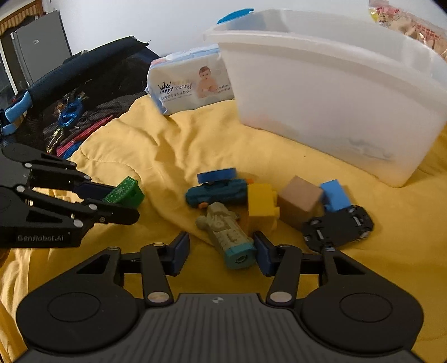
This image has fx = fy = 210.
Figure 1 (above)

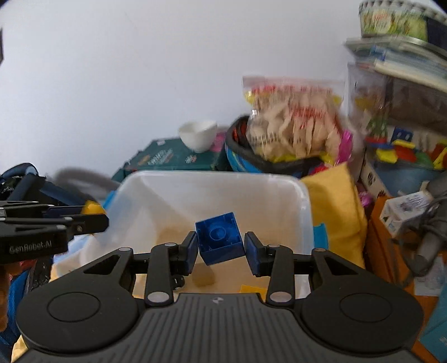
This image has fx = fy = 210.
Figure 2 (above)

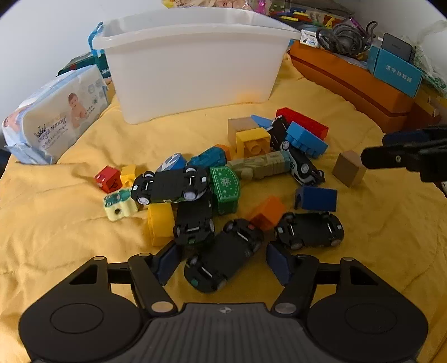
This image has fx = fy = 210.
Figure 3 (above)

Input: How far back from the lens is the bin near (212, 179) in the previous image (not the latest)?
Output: ~29.8 centimetres.
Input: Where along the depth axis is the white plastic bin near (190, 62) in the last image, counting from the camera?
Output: ~21.5 centimetres.
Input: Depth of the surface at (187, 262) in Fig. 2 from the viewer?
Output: ~9.4 centimetres.
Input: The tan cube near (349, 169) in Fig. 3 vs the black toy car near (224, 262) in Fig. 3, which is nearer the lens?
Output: The black toy car.
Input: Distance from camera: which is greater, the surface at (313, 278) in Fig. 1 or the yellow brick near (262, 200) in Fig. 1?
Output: The yellow brick near (262, 200) in Fig. 1.
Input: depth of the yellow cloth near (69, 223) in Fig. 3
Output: ~16.0 centimetres.
